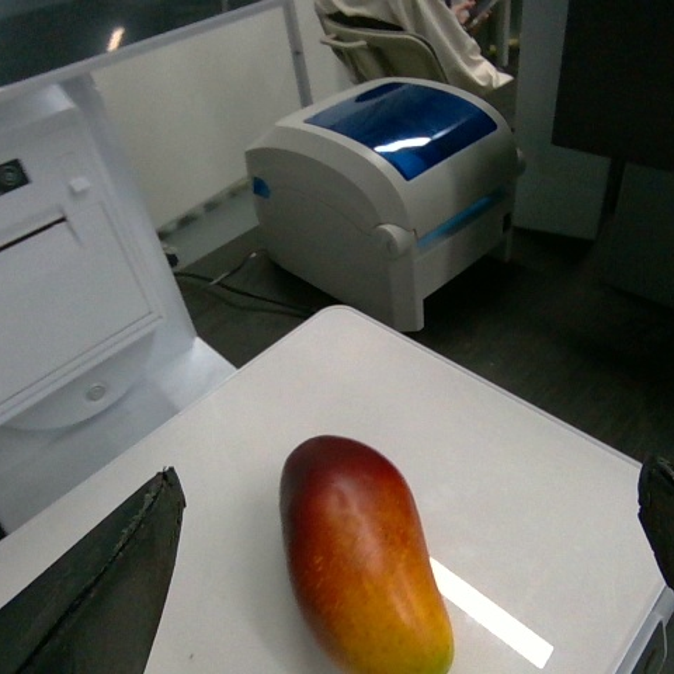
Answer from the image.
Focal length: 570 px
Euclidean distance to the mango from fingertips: 5.6 in
